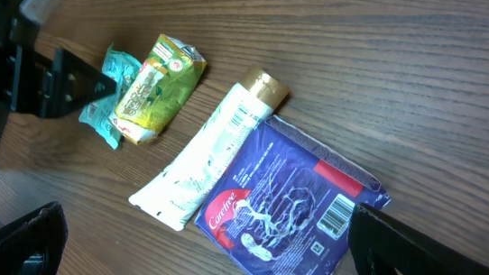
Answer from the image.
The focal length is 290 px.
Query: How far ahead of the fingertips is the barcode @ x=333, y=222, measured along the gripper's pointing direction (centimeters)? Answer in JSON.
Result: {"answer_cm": 10.2}
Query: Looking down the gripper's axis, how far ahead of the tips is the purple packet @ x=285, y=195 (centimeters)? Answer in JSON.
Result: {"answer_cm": 12.4}
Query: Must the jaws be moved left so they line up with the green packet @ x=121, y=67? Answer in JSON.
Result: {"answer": true}
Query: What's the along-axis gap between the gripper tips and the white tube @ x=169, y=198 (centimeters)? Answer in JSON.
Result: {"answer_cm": 17.6}
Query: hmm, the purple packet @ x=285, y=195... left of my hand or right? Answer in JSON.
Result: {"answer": "right"}
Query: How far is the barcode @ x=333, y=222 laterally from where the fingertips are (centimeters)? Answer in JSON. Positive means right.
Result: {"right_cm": 10.0}
